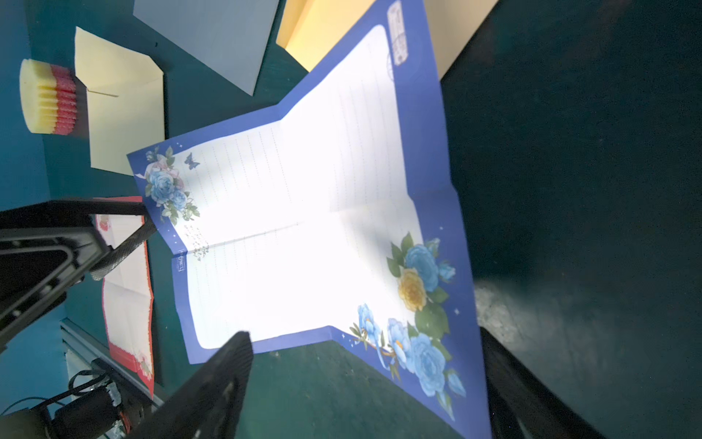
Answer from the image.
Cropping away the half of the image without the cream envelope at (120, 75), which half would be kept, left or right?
Left

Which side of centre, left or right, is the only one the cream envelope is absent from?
Right

